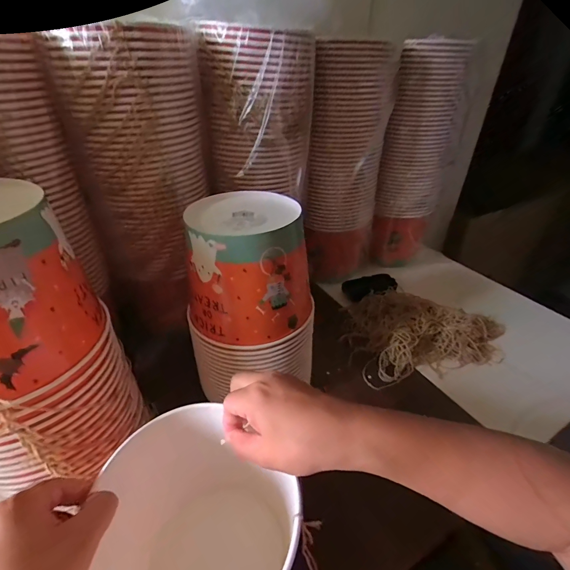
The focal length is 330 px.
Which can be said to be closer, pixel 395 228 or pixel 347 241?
pixel 347 241

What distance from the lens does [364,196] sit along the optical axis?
607mm

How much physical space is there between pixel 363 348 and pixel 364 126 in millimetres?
358

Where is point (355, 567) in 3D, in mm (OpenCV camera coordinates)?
(68, 274, 323)

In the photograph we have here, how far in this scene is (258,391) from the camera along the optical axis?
0.262m

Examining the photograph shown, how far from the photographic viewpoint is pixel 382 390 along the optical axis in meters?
0.505

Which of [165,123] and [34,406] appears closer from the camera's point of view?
[34,406]

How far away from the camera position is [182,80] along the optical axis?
1.304 feet

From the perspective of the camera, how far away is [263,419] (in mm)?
251

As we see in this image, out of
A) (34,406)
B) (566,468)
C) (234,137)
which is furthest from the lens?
(234,137)

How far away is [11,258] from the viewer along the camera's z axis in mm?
234

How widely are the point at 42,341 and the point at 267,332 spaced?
0.207 metres

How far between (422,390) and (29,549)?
1.554 ft

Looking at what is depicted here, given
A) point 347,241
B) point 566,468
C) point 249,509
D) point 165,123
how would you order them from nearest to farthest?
point 566,468, point 249,509, point 165,123, point 347,241

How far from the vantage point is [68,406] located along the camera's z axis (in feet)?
0.965

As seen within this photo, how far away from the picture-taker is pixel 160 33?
1.186 feet

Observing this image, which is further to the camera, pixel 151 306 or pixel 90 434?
pixel 151 306

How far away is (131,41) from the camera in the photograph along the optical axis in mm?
344

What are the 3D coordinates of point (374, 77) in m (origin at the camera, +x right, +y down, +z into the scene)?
(0.126, -0.294, 0.471)

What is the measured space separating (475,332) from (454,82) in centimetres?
39.8

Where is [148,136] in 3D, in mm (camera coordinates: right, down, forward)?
(-162, -176, 394)

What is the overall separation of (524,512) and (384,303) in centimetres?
39.2

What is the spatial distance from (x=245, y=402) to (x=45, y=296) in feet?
0.582
